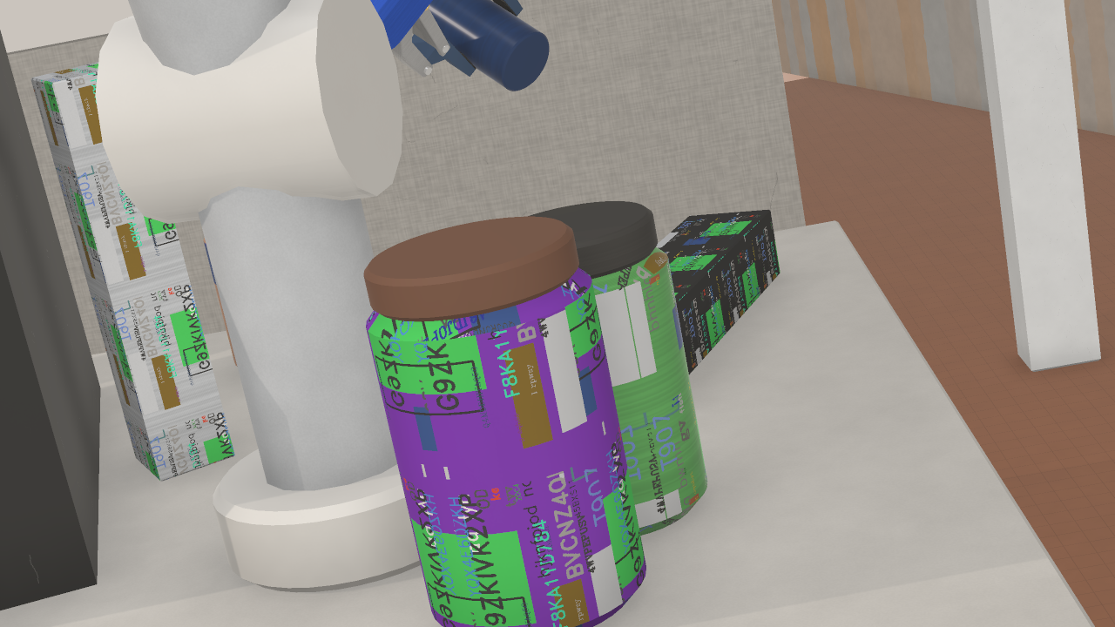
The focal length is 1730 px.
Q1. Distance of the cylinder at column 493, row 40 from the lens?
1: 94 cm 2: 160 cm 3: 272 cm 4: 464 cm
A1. 1: 94 cm

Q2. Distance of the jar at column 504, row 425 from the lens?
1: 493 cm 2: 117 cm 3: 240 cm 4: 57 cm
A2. 4: 57 cm

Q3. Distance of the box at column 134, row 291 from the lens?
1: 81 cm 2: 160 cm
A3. 1: 81 cm

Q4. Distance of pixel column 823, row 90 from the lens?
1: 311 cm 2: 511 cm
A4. 2: 511 cm

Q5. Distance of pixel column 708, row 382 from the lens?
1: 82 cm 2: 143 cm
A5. 1: 82 cm

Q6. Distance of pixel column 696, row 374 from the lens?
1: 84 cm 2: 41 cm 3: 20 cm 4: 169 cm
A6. 1: 84 cm

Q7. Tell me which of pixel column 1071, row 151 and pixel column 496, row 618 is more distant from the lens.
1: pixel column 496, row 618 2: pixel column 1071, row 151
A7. 2: pixel column 1071, row 151

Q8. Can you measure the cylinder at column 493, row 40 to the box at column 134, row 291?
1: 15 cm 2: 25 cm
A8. 2: 25 cm

